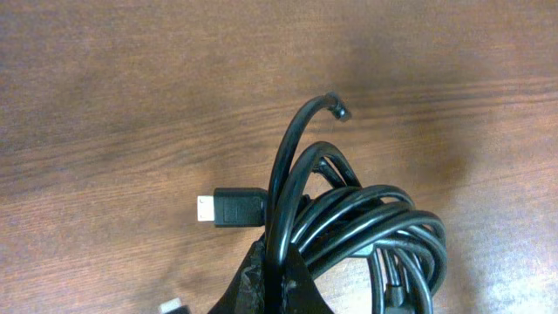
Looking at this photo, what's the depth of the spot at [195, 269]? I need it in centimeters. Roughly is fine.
22 cm
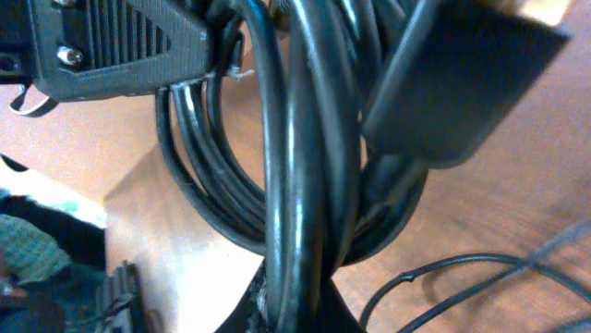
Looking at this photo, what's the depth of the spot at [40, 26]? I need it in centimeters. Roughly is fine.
11 cm
